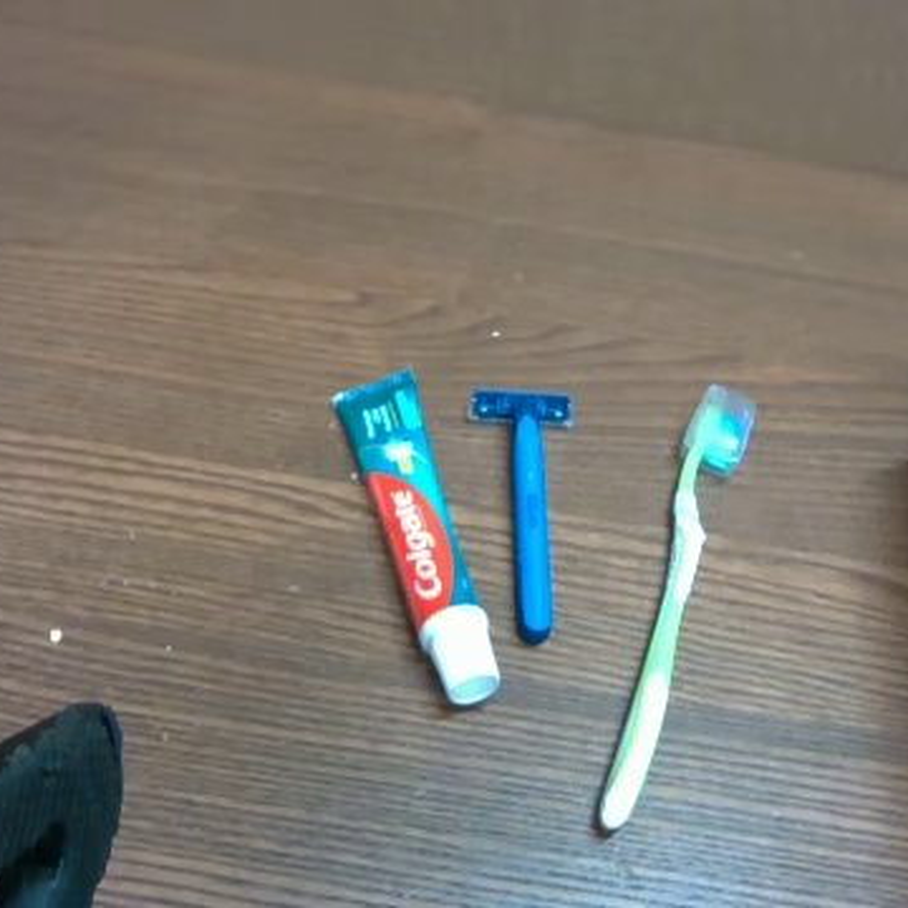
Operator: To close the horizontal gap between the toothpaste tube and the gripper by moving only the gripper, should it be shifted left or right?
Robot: Left.
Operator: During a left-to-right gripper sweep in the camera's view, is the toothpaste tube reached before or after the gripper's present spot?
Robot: Before.
